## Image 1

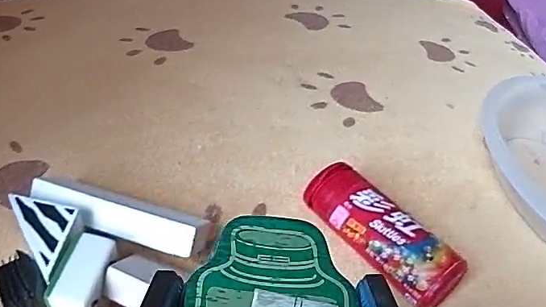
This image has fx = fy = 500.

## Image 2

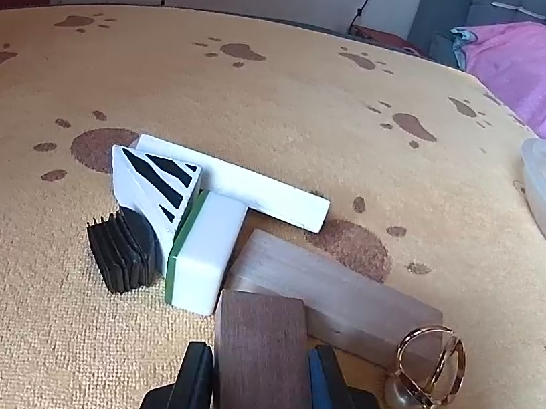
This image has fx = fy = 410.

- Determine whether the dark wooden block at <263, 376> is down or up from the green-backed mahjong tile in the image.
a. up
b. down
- b
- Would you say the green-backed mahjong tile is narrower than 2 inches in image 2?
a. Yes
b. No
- a
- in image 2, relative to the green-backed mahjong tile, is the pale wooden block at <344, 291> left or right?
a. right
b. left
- a
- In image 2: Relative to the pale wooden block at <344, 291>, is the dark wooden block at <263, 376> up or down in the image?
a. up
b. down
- b
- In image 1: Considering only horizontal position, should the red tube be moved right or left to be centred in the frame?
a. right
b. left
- b
